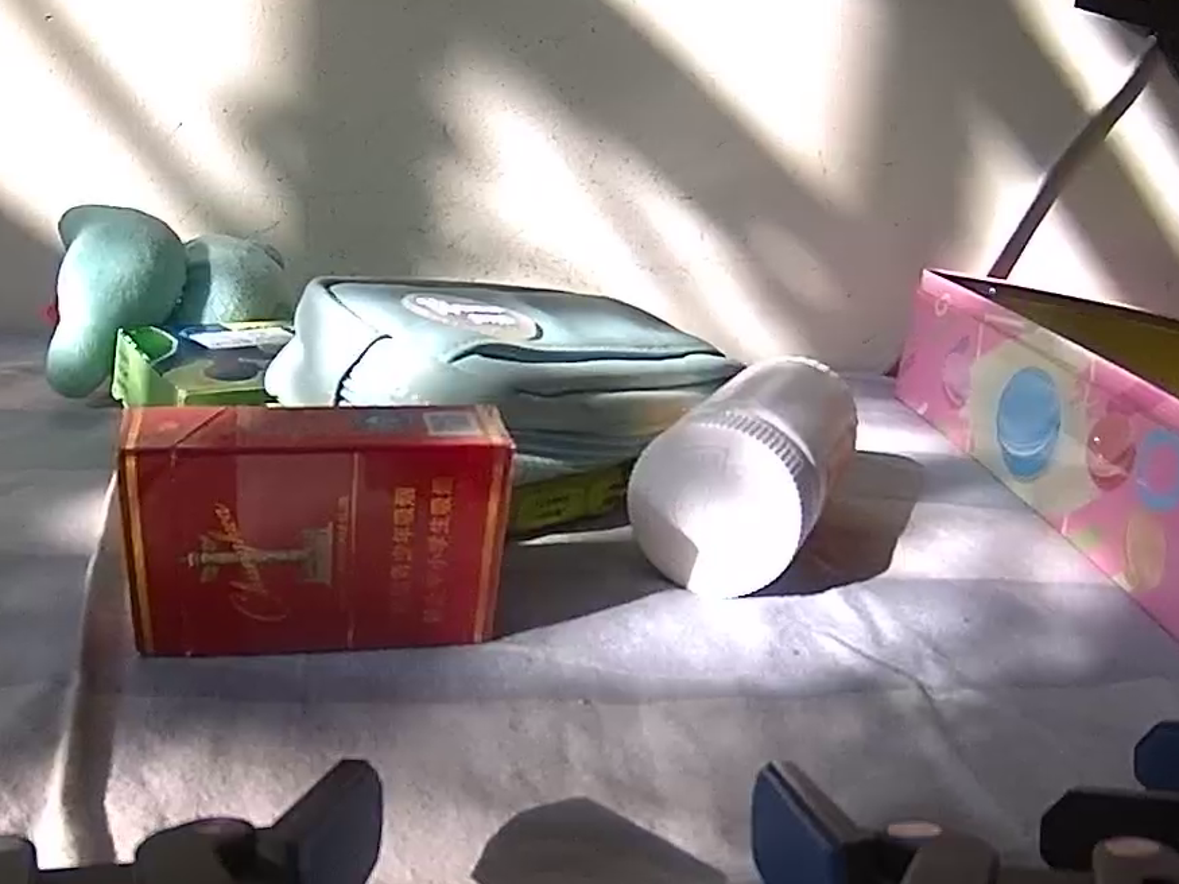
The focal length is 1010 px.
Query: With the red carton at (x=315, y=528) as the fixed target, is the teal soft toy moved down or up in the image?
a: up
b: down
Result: b
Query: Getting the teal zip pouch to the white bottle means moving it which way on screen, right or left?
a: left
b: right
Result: b
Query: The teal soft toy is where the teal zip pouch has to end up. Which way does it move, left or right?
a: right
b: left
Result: b
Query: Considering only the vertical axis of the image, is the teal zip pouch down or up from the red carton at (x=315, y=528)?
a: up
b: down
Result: a
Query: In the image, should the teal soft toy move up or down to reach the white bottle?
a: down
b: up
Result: a
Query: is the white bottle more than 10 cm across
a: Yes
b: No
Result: b
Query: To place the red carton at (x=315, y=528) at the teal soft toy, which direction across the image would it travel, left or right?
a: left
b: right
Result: a
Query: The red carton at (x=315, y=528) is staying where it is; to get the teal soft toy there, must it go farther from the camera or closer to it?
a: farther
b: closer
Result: b
